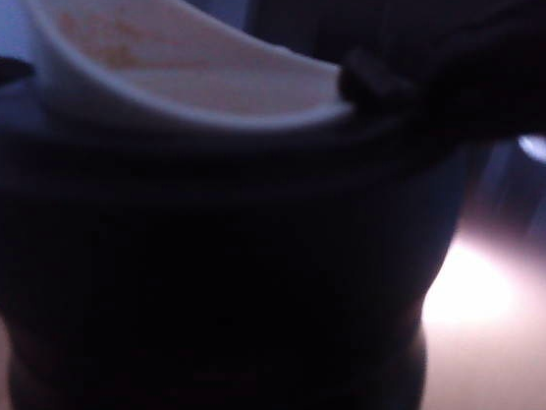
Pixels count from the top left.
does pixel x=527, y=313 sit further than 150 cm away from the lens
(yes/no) No
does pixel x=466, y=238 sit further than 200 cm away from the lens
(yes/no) No
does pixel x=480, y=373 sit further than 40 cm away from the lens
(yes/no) Yes
